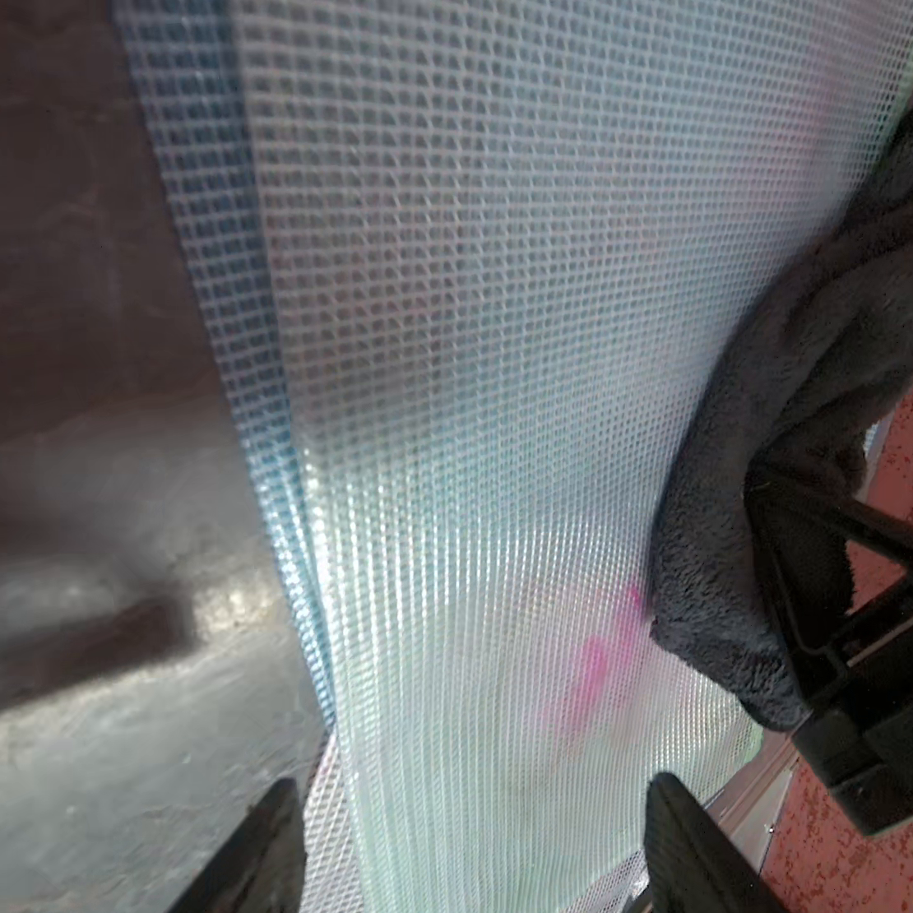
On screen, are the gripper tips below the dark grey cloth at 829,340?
Yes.
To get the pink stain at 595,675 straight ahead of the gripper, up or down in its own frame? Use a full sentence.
In gripper coordinates, pointing straight at the pink stain at 595,675 requires the gripper to move down.
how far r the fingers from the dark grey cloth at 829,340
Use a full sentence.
The dark grey cloth at 829,340 sits 0.191 meters from the gripper's fingertips.
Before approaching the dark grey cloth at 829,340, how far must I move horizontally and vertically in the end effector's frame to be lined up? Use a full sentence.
To center the dark grey cloth at 829,340 on the tool axis, the gripper moves 0.127 meters right and 0.043 meters up.
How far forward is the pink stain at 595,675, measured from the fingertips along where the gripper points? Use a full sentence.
The axial distance from the jaws to the pink stain at 595,675 is 0.097 meters.
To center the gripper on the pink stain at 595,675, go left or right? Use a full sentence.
The side of the gripper that the pink stain at 595,675 is on is the right.
